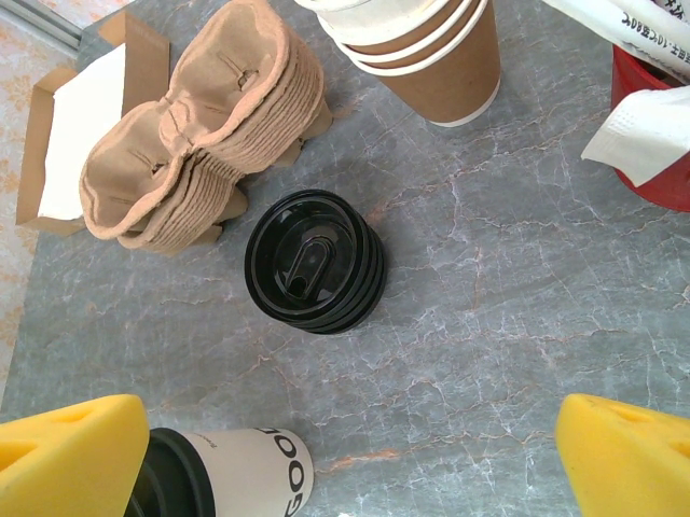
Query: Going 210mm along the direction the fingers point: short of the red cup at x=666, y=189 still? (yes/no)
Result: no
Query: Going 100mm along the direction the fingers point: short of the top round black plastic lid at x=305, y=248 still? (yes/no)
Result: yes
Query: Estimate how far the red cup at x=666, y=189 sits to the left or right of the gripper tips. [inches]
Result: 6.0in to the right
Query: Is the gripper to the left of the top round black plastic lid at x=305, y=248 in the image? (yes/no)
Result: no
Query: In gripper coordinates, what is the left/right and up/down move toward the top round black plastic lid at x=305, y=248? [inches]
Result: 1.2in to the left, 2.0in down
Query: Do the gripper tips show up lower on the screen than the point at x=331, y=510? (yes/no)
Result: no
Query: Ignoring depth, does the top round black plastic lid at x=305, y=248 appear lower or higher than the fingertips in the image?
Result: higher
